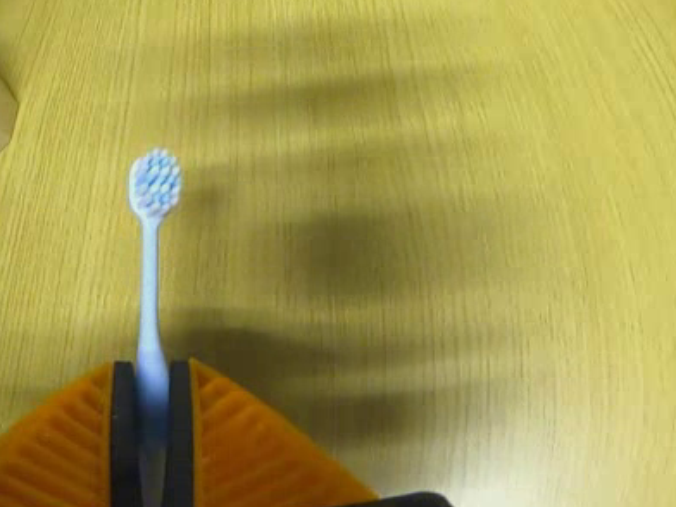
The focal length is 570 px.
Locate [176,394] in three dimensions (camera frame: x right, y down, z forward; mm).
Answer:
(-35, 39, 124)

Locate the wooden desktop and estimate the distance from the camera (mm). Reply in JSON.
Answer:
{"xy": [388, 152], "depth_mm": 243}

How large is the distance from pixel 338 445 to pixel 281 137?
154 mm

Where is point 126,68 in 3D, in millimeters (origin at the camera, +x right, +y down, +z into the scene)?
(-110, -111, 264)

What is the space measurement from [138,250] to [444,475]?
0.564 ft

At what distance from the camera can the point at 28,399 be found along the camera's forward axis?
0.704 feet

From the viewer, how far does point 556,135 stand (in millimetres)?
243

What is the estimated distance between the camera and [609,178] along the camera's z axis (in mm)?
236

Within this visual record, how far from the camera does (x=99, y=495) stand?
0.08 metres

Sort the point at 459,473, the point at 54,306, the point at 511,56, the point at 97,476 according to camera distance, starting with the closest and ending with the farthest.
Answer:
the point at 97,476 → the point at 459,473 → the point at 54,306 → the point at 511,56

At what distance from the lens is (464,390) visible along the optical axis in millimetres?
215

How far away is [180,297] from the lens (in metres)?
0.23

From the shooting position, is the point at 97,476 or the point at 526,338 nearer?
the point at 97,476

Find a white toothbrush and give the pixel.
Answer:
(152, 252)

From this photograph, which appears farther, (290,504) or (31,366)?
(31,366)

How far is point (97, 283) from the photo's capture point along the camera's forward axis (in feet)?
0.76

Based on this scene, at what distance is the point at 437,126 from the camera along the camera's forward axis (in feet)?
0.81

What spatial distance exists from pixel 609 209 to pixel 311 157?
142mm

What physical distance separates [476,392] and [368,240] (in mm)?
86
